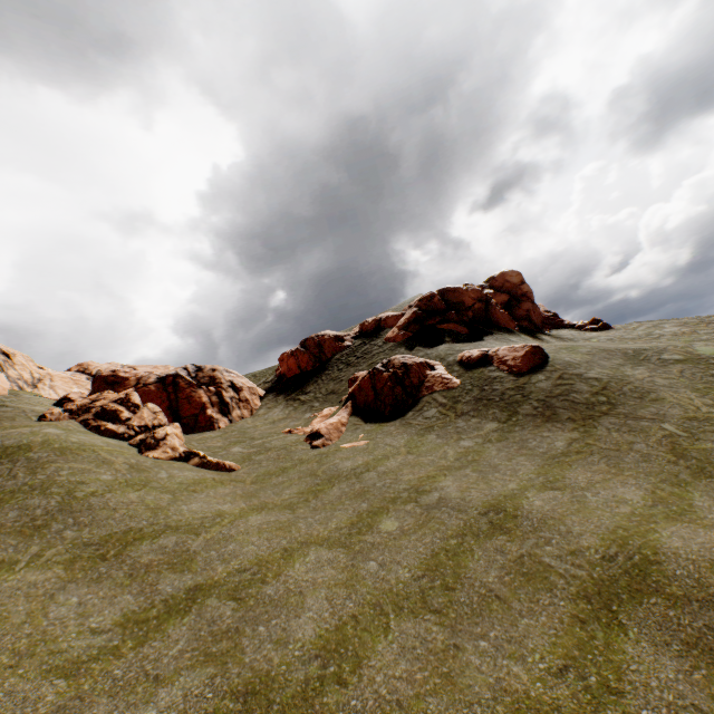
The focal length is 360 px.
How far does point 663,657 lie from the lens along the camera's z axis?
5.95 meters

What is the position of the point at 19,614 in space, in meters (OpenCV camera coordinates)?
(-7.28, 5.55, 7.70)

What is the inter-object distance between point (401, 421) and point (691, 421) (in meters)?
12.1

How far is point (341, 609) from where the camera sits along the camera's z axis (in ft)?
25.6

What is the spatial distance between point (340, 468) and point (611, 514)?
384 inches

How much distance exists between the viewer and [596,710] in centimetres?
539

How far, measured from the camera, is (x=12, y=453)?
13.8 m

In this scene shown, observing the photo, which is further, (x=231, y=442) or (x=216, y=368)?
(x=216, y=368)

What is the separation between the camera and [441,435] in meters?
17.3

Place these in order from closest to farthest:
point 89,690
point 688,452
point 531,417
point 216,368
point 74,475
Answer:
point 89,690 → point 688,452 → point 74,475 → point 531,417 → point 216,368

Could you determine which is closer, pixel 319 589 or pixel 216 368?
pixel 319 589

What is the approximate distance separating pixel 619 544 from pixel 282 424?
2057cm

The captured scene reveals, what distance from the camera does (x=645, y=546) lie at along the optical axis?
787 centimetres

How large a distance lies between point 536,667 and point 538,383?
14.4 m

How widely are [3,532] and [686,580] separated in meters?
16.7

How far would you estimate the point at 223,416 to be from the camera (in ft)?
88.8

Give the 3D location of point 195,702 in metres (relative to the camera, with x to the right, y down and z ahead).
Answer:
(-2.73, 5.86, 6.05)

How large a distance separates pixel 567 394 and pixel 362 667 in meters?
15.1

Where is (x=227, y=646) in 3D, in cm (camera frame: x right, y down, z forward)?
(-259, 576, 711)

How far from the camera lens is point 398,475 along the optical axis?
14000 mm

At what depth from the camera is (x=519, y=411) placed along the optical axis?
17.1 metres

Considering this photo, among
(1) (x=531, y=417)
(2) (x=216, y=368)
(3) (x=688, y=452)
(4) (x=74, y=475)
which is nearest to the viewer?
(3) (x=688, y=452)

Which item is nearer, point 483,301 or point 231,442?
point 231,442
